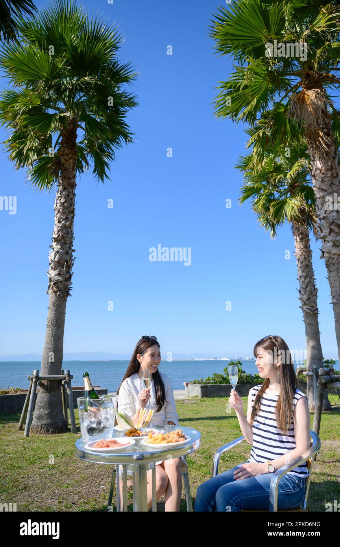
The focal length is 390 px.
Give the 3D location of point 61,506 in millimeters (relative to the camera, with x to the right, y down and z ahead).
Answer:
(-1141, 2462, 4113)

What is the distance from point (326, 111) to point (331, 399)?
34.7 feet

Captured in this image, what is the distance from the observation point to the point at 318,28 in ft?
20.2

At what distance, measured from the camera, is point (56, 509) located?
4.04 metres

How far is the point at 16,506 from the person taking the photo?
13.5 feet

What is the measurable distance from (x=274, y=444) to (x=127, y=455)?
46.5 inches

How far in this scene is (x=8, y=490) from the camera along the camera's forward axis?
4637mm

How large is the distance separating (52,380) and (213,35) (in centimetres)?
736

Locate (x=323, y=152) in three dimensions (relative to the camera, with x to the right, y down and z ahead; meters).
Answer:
(2.43, -1.91, 6.16)

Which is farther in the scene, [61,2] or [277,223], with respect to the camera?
[277,223]

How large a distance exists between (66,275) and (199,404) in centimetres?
651

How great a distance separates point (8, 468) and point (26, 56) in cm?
747

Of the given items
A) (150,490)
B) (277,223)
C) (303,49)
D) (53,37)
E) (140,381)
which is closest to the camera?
(150,490)

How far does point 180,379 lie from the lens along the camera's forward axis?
71062 millimetres

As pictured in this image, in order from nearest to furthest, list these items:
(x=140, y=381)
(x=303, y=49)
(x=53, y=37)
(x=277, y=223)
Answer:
(x=140, y=381) → (x=303, y=49) → (x=53, y=37) → (x=277, y=223)

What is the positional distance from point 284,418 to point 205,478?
2.71m

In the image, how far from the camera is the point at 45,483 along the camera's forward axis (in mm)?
4926

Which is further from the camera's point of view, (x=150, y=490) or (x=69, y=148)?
(x=69, y=148)

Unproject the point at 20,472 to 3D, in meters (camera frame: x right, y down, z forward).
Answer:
(-2.08, 2.75, 5.40)

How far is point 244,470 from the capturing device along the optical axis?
2.74 m

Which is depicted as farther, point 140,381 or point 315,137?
point 315,137

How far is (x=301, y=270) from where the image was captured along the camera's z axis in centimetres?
1106

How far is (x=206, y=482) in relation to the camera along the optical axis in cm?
282
